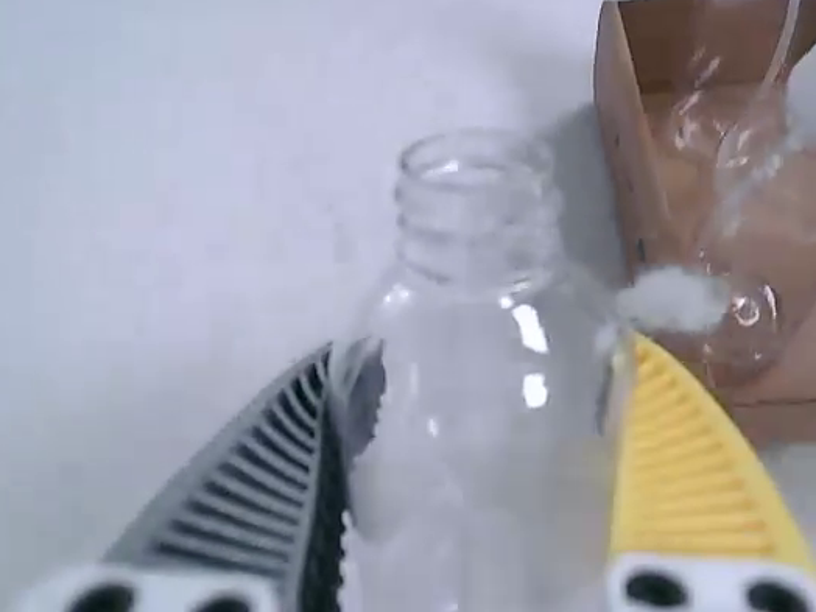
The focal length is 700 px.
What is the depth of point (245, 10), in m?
0.369
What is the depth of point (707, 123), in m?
0.266
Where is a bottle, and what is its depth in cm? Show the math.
Location: (474, 379)
Edge pixels: (330, 371), (614, 371)
Span in the image = 614 - 330 = 284 px
Actual span: about 5.3 cm
Distance = focal length * actual span / span in the image = 700 * 5.3 / 284 = 13.1 cm
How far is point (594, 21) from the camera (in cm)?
34.2
